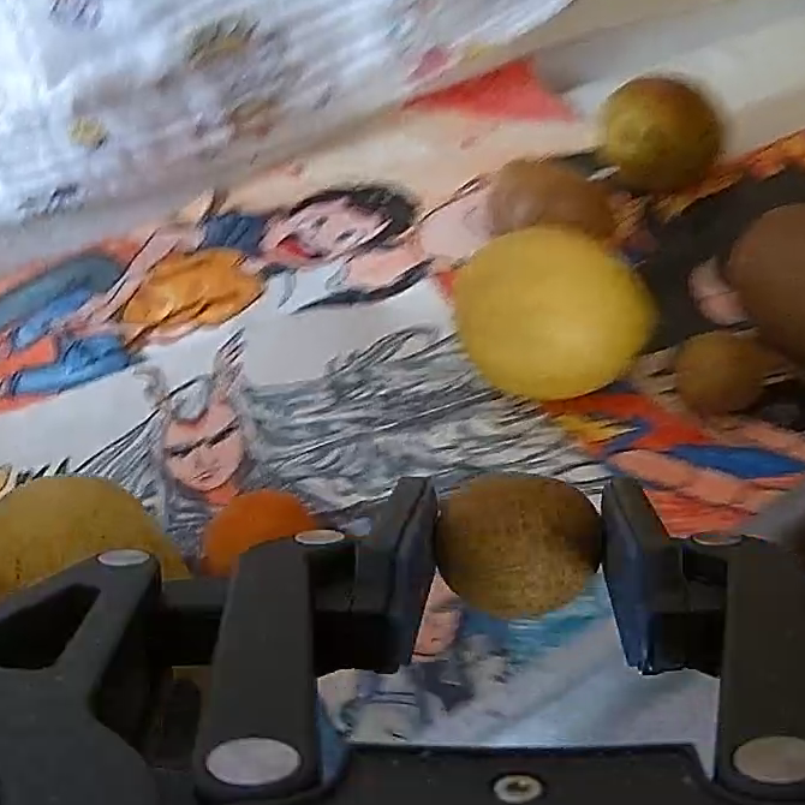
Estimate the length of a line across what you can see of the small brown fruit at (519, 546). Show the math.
Real size: about 2.2 cm
Edges: (519, 475), (519, 620)
Size in the image = 620 - 475 = 145 px
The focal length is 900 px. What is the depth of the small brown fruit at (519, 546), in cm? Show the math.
Distance = focal length * real size / size in the image = 900 * 2.2 / 145 = 13.7 cm
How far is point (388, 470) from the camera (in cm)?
27.0
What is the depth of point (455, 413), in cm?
28.8
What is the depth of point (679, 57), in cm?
53.9
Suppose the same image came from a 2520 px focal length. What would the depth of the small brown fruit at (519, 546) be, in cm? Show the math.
Distance = focal length * real size / size in the image = 2520 * 2.2 / 145 = 38.2 cm
